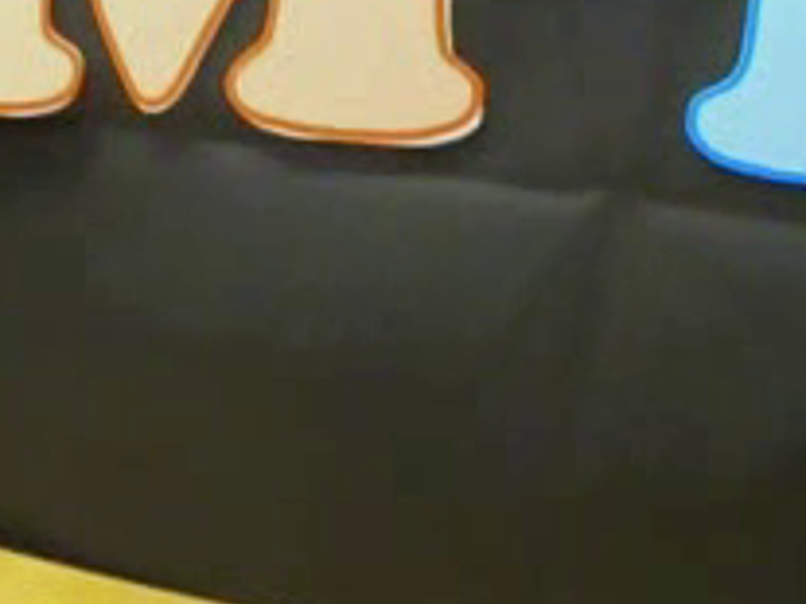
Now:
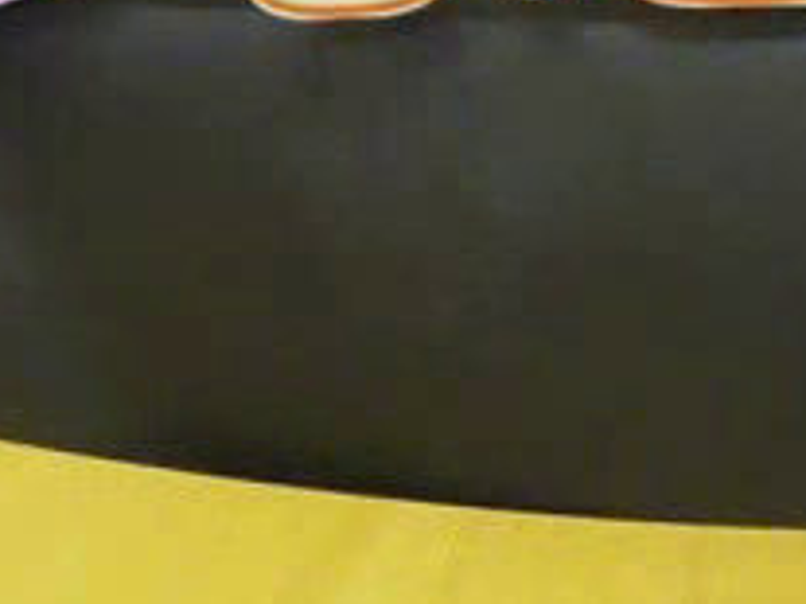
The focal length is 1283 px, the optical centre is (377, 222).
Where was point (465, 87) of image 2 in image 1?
[94, 187]
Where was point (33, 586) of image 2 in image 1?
out of view
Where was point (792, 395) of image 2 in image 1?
[371, 510]
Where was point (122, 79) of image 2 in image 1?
out of view
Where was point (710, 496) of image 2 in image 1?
[294, 596]
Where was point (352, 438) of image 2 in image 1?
out of view
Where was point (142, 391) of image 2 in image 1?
out of view
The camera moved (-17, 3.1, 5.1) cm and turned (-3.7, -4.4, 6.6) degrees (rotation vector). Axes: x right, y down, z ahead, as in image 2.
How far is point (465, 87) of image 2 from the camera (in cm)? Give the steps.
Same point in image 1: (94, 187)
Lens distortion: too large to triangulate
Depth by eye ~ 72.6 cm
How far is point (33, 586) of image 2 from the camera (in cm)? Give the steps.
Same point in image 1: out of view, so can't triangulate
Depth by eye ~ 71.0 cm
